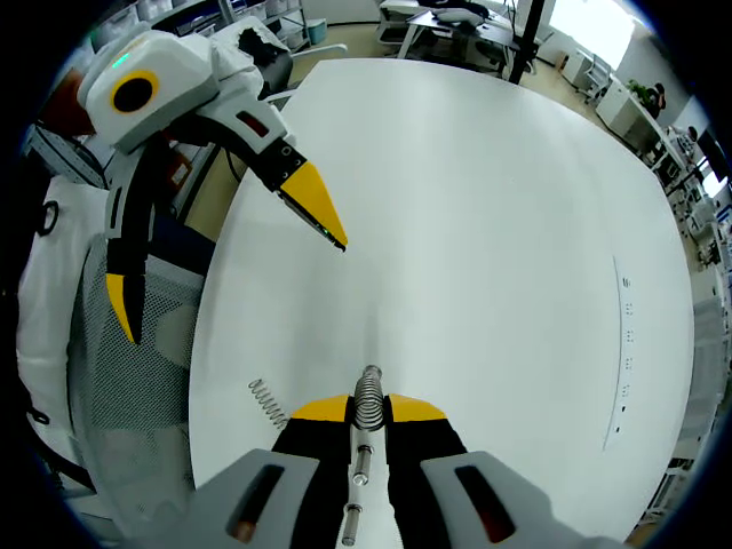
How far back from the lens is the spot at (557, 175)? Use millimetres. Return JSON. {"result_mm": 265}
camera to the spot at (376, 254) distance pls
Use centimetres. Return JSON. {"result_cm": 23.9}
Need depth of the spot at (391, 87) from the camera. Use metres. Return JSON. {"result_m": 0.326}
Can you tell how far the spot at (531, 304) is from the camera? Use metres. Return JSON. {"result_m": 0.218}
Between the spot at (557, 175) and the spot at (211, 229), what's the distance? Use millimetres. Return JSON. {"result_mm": 1484}
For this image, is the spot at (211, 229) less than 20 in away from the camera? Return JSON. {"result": false}
